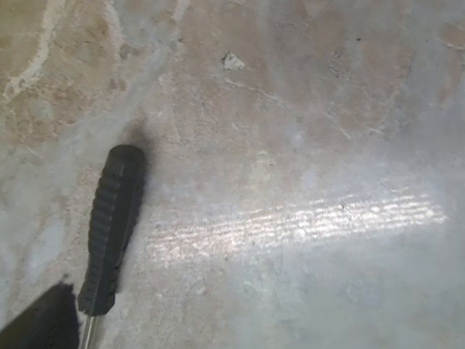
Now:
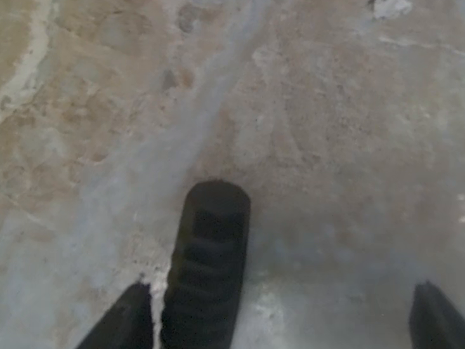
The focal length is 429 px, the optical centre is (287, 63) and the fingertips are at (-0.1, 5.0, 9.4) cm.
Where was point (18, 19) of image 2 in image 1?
[33, 37]
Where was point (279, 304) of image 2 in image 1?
[162, 219]
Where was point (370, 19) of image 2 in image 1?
[222, 69]
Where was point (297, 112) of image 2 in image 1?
[179, 114]
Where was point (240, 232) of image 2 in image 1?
[138, 172]
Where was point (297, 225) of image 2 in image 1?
[175, 177]
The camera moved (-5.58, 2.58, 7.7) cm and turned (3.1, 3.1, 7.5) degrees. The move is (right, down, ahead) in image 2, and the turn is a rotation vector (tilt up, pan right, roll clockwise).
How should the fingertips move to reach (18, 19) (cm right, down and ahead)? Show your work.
Same point in image 1: (33, 37)
Lens distortion: small
With the camera's turn undone = (33, 37) rotated by (-3.1, -3.1, -7.5) degrees = (1, 96)
Shift in y = 96 − 19 = 77 px
Pixels from centre = 96 − 63 = 33 px
Depth = (focal length × move down − pixels from centre × move ahead) ÷ shift = (429 × 2.58 − 33 × 7.7) ÷ 77 = (1106.82 − 254.1) ÷ 77 = 852.72 ÷ 77 = 11.1 cm
Right of the camera = (x − centre x) × depth ÷ focal length = (18 − 287) × 11.1 ÷ 429 = -7.0 cm
Down from the camera = (y − centre y) × depth ÷ focal length = (19 − 63) × 11.1 ÷ 429 = -1.1 cm
Offset = (right, down, depth) − fingertips = (-7.0, -1.1, 11.1) − (-0.1, 5.0, 9.4) = (-6.9, -6.1, 1.7) cm
Is that point where the fingertips would close? no
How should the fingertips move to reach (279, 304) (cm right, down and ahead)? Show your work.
Same point in image 1: (162, 219)
Lens distortion: small
With the camera's turn undone = (162, 219) rotated by (-3.1, -3.1, -7.5) degrees = (157, 266)
Shift in x = 157 − 279 = -122 px
Pixels from centre = 157 − 287 = -130 px
Depth = (focal length × move right − pixels from centre × move ahead) ÷ shift = (429 × (-5.58) − (-130) × 7.7) ÷ (-122) = (-2393.82 − (-1001)) ÷ (-122) = -1392.82 ÷ (-122) = 11.4 cm
Right of the camera ≈ -0.2 cm
Down from the camera ≈ 6.0 cm
Offset = (right, down, depth) − fingertips = (-0.2, 6.0, 11.4) − (-0.1, 5.0, 9.4) = (-0.1, 1.0, 2.0) cm
Is that point where the fingertips would close? maybe
